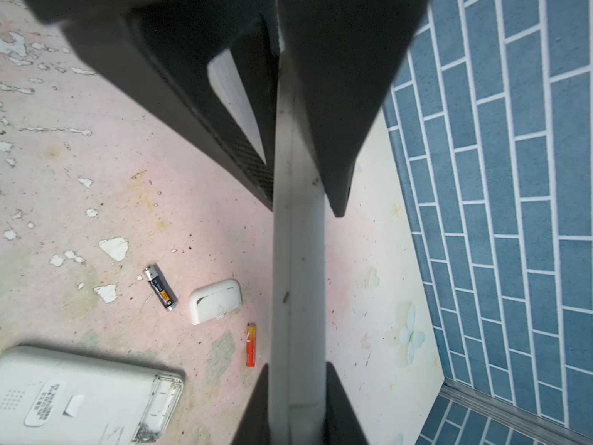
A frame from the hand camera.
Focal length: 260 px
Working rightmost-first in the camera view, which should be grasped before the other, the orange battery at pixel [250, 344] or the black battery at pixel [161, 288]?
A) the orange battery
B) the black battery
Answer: A
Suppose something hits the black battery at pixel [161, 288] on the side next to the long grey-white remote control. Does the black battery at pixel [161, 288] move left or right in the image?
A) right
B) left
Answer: B
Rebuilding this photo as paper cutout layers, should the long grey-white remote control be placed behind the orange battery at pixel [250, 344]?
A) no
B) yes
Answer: A
